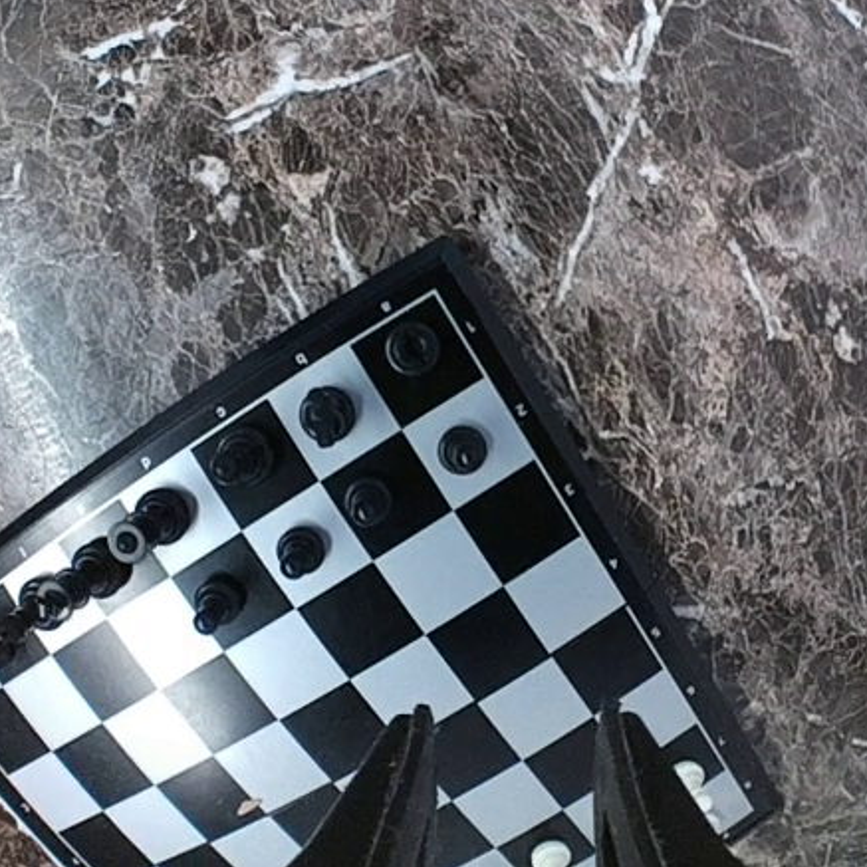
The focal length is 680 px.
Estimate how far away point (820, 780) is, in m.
0.276
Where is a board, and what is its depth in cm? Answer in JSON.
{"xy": [145, 743], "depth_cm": 20.4}
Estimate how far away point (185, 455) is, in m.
0.203
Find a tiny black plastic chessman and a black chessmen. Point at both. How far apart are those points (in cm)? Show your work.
Tiny black plastic chessman: at (300, 550), depth ≈ 20.4 cm
Black chessmen: at (326, 415), depth ≈ 20.0 cm
Difference across the image ≈ 4.4 cm
Depth difference = 20.4 - 20.0 = 0.4 cm
Distance = sqrt(difference across the image^2 + depth difference^2) = sqrt(4.4^2 + 0.4^2) = 4.4 cm
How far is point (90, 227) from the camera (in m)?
0.208
